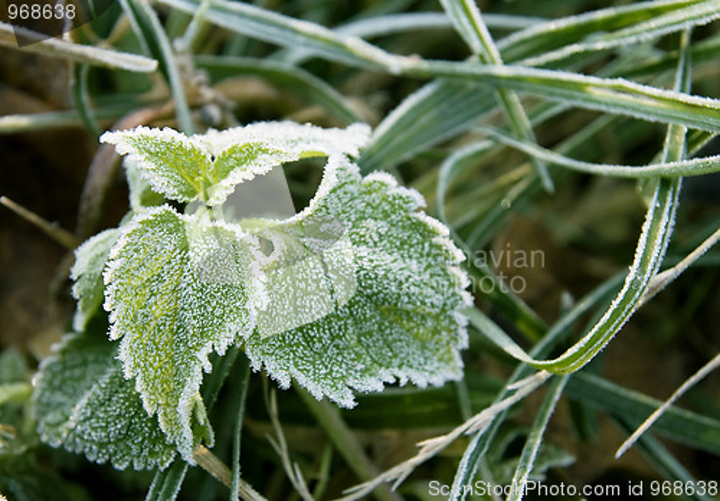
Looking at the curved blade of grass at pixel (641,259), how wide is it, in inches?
0.2
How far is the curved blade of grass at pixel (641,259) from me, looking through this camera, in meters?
0.216
